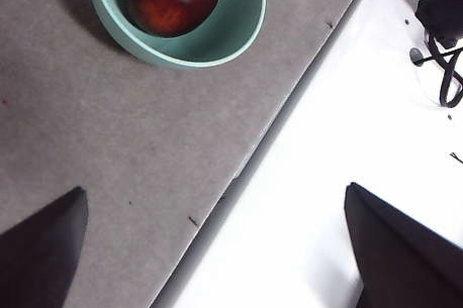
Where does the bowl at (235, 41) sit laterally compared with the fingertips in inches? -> 0.4 right
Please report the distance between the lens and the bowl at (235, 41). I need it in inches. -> 11.8
